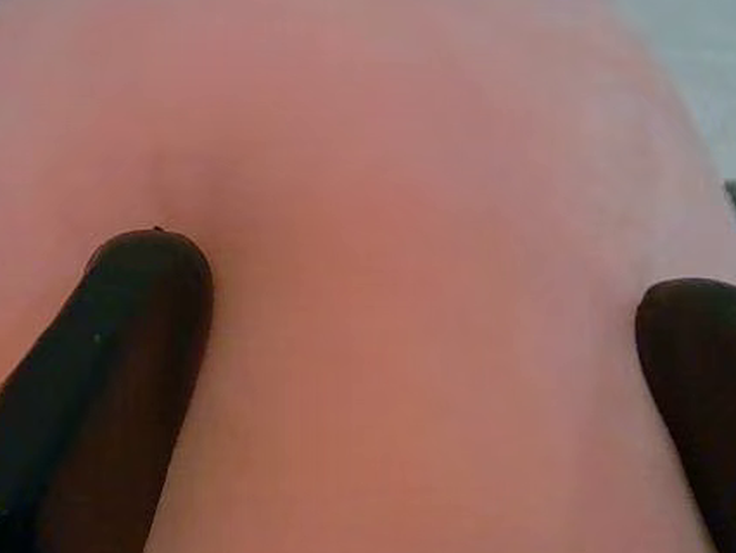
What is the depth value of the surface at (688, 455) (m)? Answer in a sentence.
From where the picture was taken, the surface at (688, 455) is about 0.086 m away.
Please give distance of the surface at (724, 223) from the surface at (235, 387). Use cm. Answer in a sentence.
From the surface at (724, 223) to the surface at (235, 387) it is 9.4 cm.
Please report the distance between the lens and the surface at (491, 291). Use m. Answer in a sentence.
Looking through the camera, the surface at (491, 291) is about 0.098 m away.
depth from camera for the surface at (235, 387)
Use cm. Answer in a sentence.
In this image, the depth of the surface at (235, 387) is roughly 9.3 cm.
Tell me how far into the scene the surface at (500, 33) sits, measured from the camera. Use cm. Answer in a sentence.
In camera coordinates, the surface at (500, 33) has a depth of 13.8 cm.
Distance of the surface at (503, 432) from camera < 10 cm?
Yep
